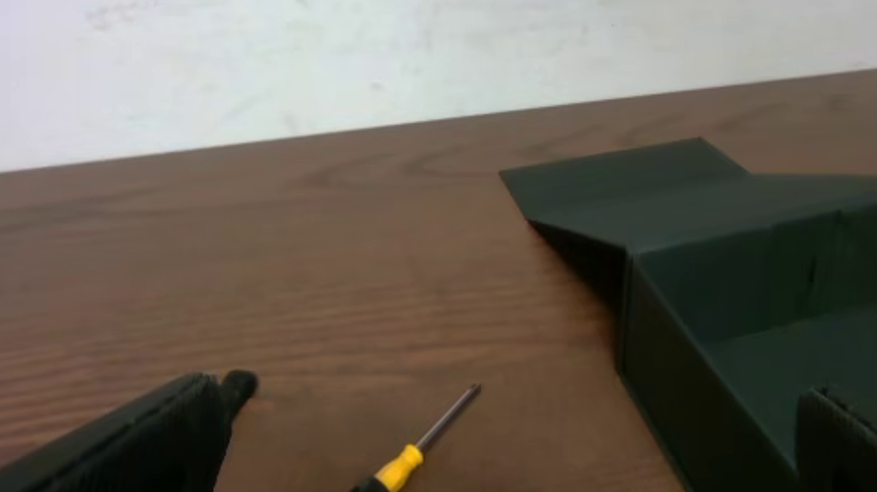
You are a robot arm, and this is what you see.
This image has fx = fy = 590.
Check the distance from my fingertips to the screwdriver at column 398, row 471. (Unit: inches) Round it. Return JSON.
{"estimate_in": 8}
